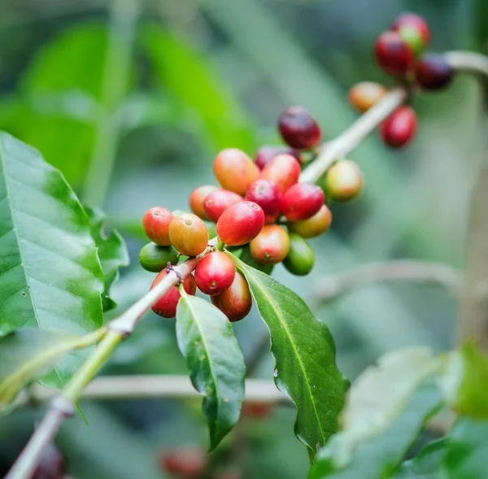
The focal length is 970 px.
Q: distance between the dark red coffee cherry at x=172, y=295 and the green coffee cherry at x=298, y=256? In centimeters, please. Just the number.
5.1
If you measured straight from the red coffee cherry at x=234, y=299 to the coffee cherry cluster at x=248, y=217 with a ruler, what would you get? In centimeters, please. Just the number.
2.5
What depth would a depth sensor at the camera report for the red coffee cherry at x=234, y=299? In centimeters, please. Just the number.
29.5
Judge whether the coffee cherry cluster at x=248, y=217 lies more than 10 centimeters away from the camera. Yes or no?
yes
Can you tell me which is farther away, the spot at pixel x=472, y=291 or the dark red coffee cherry at x=172, y=295?
spot at pixel x=472, y=291
please estimate depth for the green coffee cherry at x=298, y=256
In centimeters, please. Just the number.
31.9
What's the depth of the green leaf at x=300, y=357 in this frame? In centimeters, please. Just the number.
28.9
How far is the spot at pixel x=243, y=213 located from the green leaf at x=300, y=357? In centimeters, please. Just the number.
4.6
